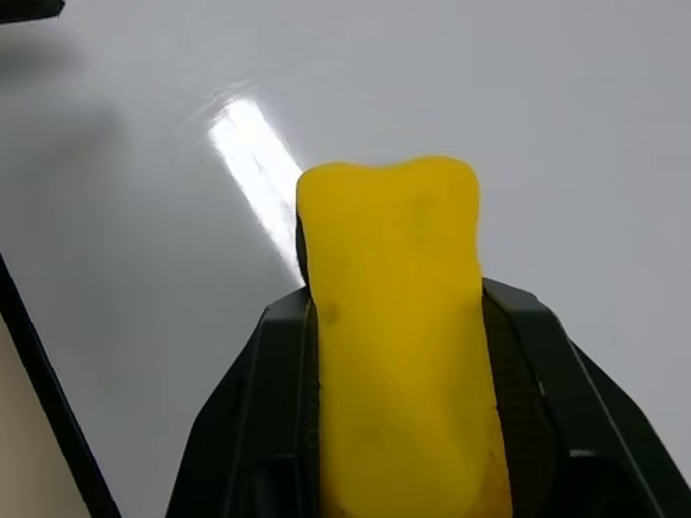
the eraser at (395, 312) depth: 3.4 inches.
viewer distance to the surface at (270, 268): 5.2 inches.
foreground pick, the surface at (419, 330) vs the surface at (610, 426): The surface at (610, 426).
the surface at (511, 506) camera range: 3.0 inches.
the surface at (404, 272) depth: 3.6 inches.
